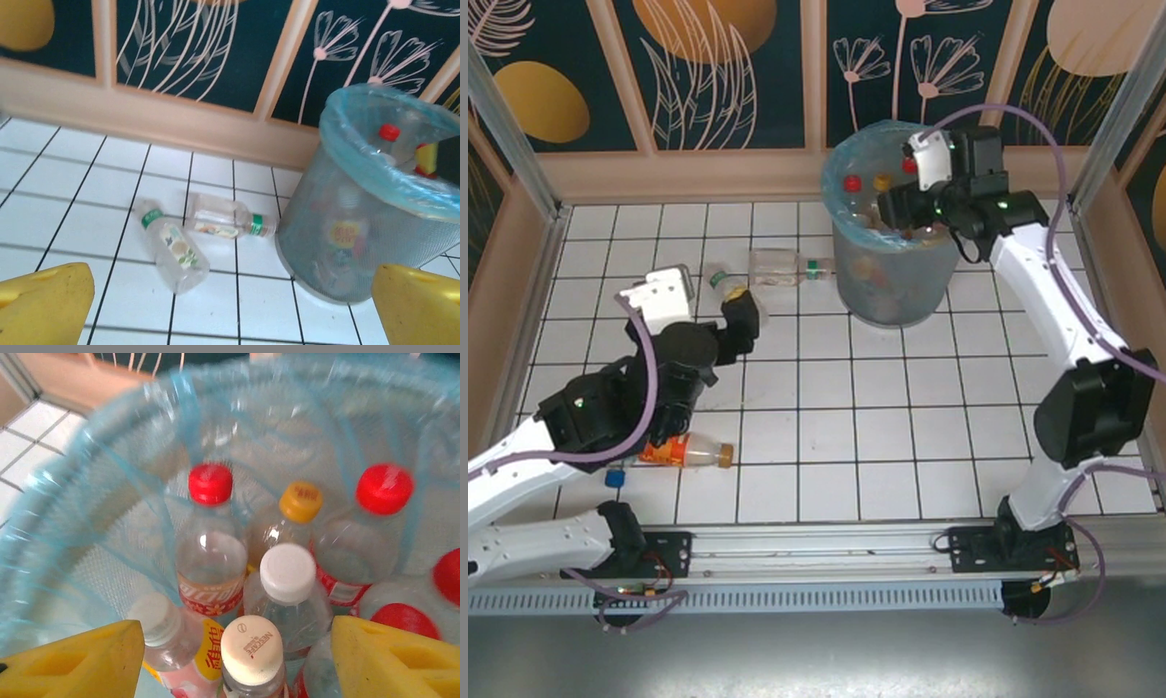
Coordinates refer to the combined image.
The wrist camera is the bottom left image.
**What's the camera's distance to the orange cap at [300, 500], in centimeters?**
21.8

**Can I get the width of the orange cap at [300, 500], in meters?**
0.030

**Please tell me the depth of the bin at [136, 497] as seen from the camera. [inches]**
7.1

